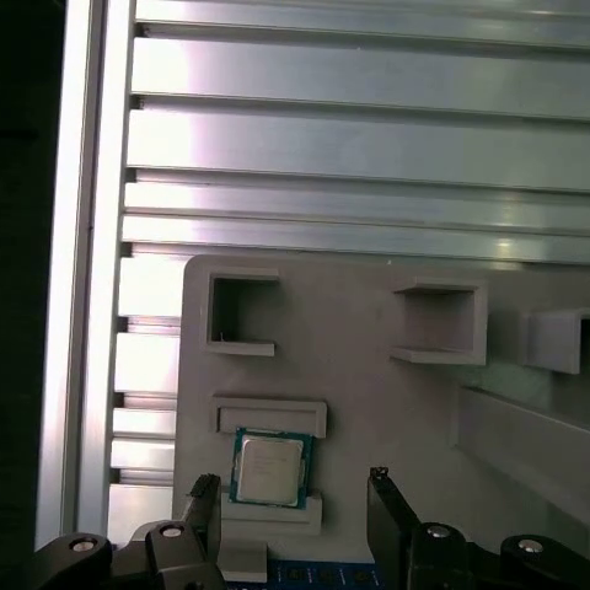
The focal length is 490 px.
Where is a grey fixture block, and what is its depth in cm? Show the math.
Location: (445, 307)
Opposite edges: (438, 362), (441, 277)
Size in pixels = √((441 − 438)² + (362 − 277)²) = 85 px
Physical size ≈ 3.8 cm
Distance = focal length × physical size / size in pixels = 490 × 3.8 / 85 = 21.9 cm
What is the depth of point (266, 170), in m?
0.26
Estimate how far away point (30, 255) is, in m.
1.11
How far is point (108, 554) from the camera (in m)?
0.10
